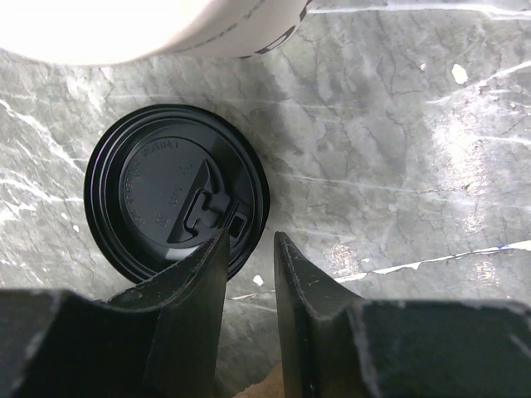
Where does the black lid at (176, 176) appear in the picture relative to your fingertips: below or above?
Above
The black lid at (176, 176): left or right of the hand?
Left
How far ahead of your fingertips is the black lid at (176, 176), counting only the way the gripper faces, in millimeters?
Approximately 32 millimeters
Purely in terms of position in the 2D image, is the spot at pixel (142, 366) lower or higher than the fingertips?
Lower
